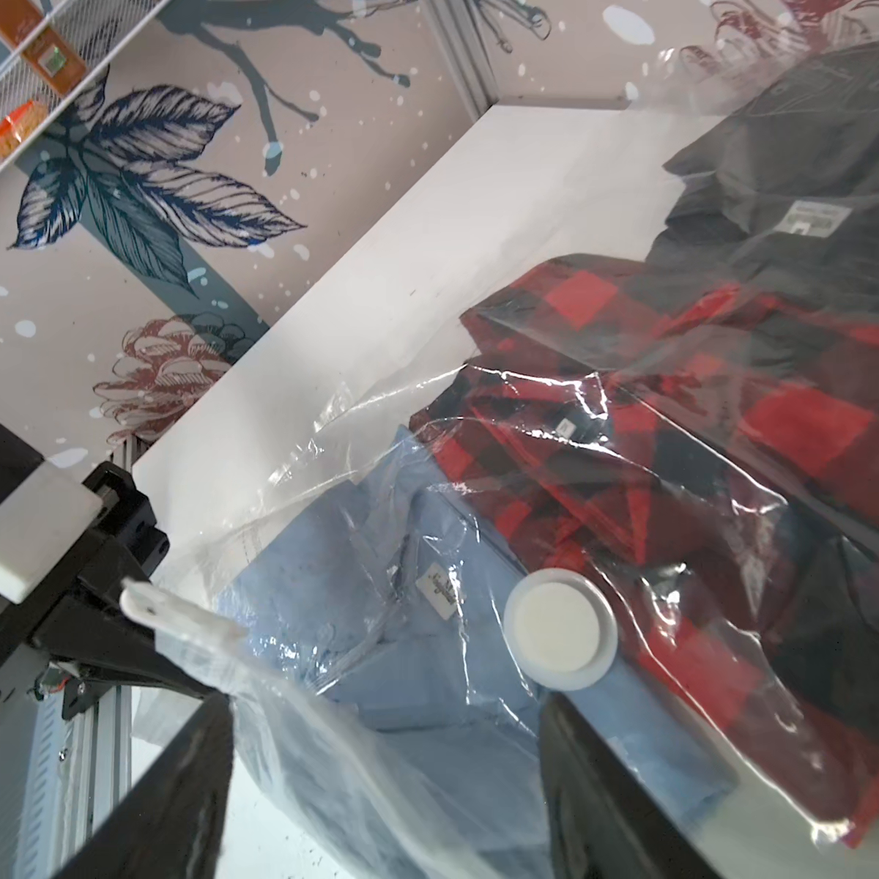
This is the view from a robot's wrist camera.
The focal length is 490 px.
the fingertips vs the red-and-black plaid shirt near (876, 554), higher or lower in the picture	Lower
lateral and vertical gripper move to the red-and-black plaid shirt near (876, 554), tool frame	Right by 18.9cm / down by 3.4cm
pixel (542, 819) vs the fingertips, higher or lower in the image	Lower
